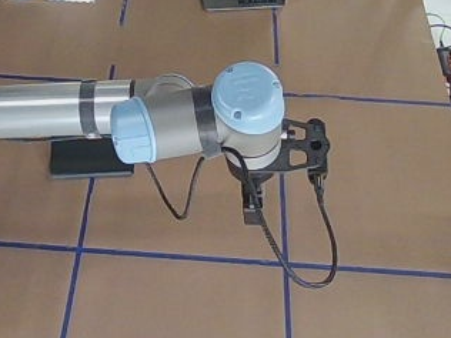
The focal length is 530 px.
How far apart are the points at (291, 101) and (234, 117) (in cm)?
70.8
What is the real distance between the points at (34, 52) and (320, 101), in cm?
70.4
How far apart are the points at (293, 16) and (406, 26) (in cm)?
28.9
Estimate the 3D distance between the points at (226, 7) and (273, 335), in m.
0.81
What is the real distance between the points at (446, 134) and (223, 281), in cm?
60.5
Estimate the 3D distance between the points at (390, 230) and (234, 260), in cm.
31.9
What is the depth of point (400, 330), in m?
0.94
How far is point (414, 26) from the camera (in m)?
1.36
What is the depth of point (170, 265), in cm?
100.4
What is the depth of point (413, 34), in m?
1.35
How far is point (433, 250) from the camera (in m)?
1.02
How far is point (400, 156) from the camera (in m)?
1.14
